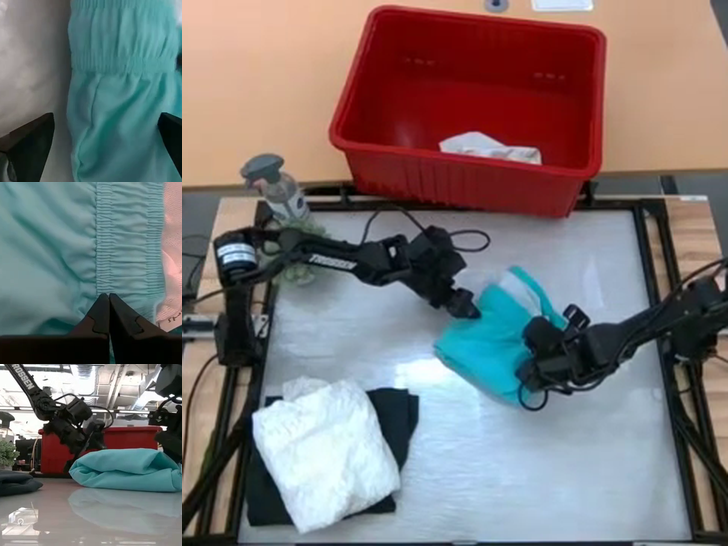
Question: To aim at the teal cloth at (120, 76), where should the TCP go, across and up or down (mm)? Count right and up as positive.
Answer: (9, 29)

Question: Report the distance the teal cloth at (120, 76) lies ahead of the fingertips along the gripper's heading. Measure in mm.
Answer: 6

